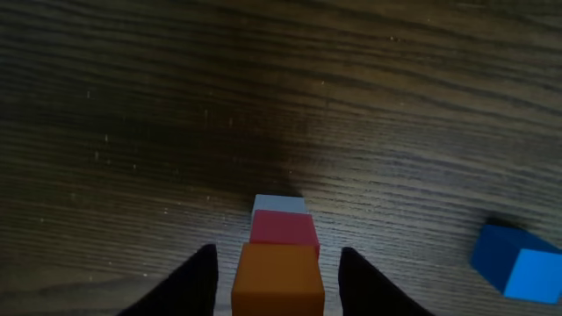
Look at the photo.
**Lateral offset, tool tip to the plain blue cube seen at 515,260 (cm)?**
For the plain blue cube seen at 515,260: 11.1 cm right.

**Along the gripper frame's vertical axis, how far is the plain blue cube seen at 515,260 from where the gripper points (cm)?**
The up/down move of the end effector in its own frame that lines it up with the plain blue cube seen at 515,260 is 2.7 cm down.

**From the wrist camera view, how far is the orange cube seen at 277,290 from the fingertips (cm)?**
It's 2.2 cm.

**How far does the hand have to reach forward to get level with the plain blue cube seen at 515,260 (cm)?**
3.4 cm from the fingertips.

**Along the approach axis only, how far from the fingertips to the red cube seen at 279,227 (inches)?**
Still 0.6 in.

